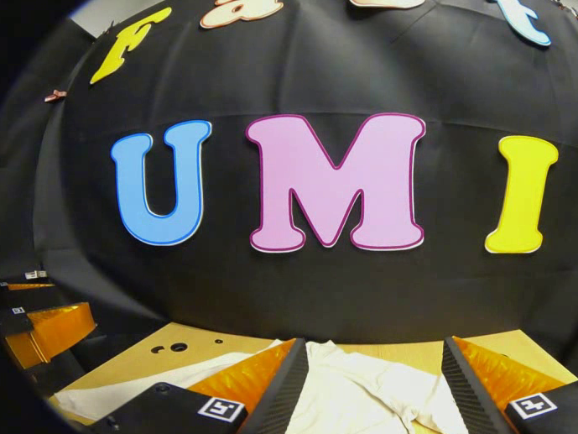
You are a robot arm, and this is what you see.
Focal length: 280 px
Operator: How far from the camera would you say pixel 405,383 is?
Robot: About 416 millimetres
Operator: Depth of pixel 200,286 from the viewer?
Robot: About 675 millimetres
Operator: How far is pixel 486,195 from pixel 424,65?
Robot: About 362 millimetres
